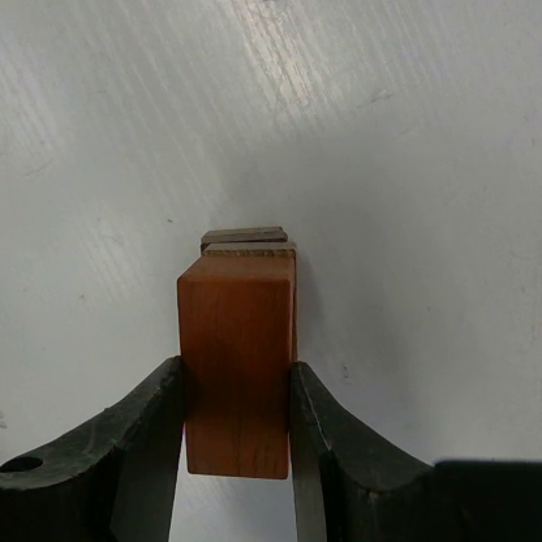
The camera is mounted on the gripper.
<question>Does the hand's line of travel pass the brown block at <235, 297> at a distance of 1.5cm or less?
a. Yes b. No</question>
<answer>b. No</answer>
